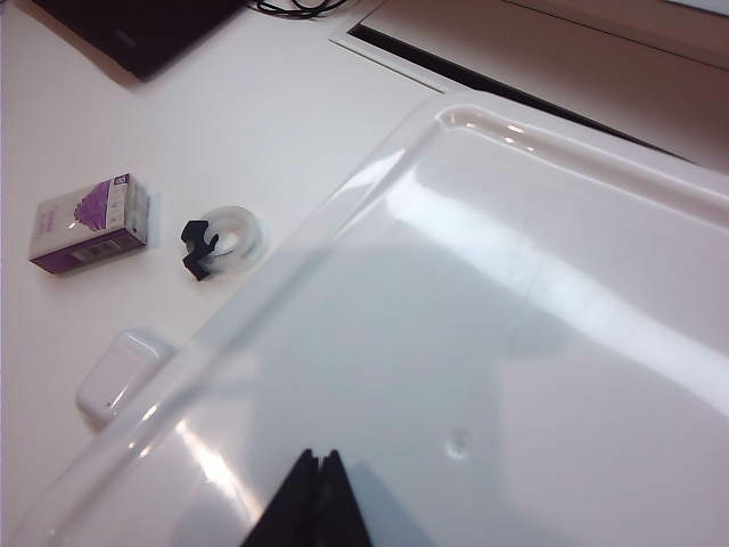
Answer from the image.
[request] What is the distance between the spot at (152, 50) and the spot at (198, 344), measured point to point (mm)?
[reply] About 322mm, straight-line.
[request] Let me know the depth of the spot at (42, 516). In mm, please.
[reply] The depth is 290mm.
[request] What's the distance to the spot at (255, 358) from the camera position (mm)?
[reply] About 307mm.
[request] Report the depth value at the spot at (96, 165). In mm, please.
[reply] I'd say 448mm.
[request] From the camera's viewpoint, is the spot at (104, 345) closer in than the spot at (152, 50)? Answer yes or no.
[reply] yes
